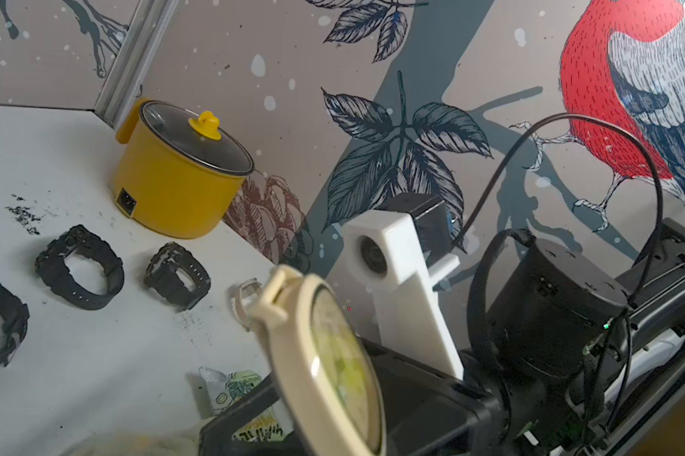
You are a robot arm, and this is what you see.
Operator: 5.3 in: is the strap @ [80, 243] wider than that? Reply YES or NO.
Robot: NO
